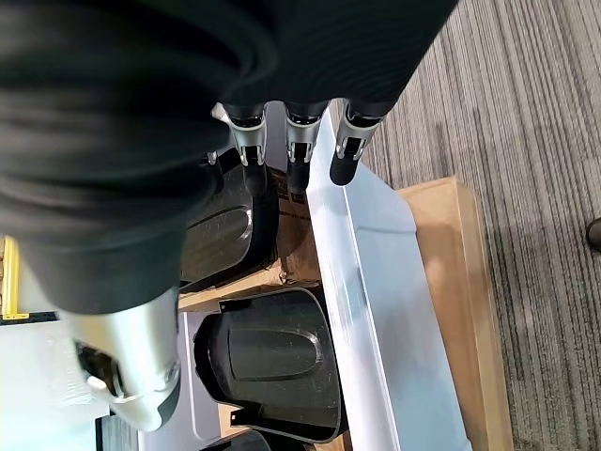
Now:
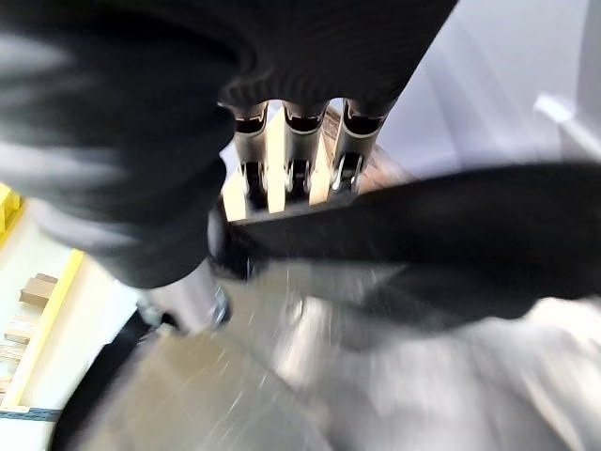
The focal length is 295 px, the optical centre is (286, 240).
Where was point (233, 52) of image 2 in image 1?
on the gripper
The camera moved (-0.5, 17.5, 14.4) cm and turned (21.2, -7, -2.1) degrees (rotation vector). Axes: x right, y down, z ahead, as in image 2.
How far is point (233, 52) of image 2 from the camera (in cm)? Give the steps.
In image 1: it moves with the camera, so can't triangulate
Depth by eye ≈ 5.4 cm
